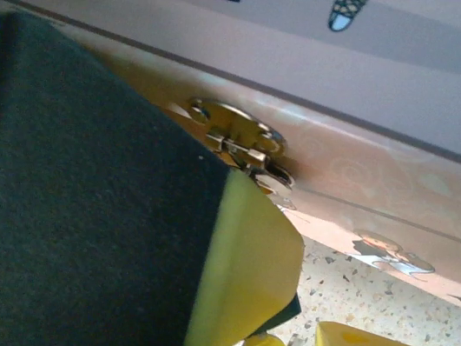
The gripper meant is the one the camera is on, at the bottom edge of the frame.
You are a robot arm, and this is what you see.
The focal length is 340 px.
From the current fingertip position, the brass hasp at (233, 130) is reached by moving 1 cm left, 6 cm up and 0 cm forward.
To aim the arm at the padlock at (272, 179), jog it 0 cm right and 4 cm up.
